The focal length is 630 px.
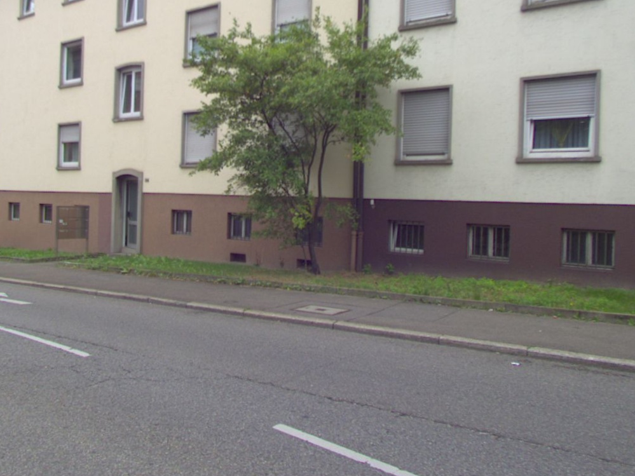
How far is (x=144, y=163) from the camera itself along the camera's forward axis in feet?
62.8

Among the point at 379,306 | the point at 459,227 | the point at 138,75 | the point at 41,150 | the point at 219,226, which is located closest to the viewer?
the point at 379,306

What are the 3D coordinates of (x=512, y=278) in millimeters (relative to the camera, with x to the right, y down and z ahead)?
(3759, 738, 13128)

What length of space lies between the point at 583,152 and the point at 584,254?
1.83 metres

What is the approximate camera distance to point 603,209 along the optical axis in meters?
12.2

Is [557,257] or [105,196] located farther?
[105,196]

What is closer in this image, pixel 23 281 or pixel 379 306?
pixel 379 306

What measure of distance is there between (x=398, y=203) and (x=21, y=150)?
16.0 meters

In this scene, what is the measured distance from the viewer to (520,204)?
1297cm

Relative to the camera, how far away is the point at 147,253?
19.2 m

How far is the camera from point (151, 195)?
748 inches

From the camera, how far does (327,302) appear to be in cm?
1095

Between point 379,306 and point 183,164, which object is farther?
point 183,164

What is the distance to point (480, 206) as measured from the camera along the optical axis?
1339 centimetres

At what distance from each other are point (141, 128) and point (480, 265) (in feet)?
36.6

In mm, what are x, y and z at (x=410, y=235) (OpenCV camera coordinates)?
(2032, -63, 14507)

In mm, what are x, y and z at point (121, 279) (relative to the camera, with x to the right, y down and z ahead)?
(-4568, 965, 14395)

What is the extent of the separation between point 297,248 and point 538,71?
665 cm

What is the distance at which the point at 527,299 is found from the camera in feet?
35.0

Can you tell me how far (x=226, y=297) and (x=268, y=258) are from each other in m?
4.96

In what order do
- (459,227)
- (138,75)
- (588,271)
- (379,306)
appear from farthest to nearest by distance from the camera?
(138,75)
(459,227)
(588,271)
(379,306)

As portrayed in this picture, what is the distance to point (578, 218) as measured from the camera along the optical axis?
12.4 m

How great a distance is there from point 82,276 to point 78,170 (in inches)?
277
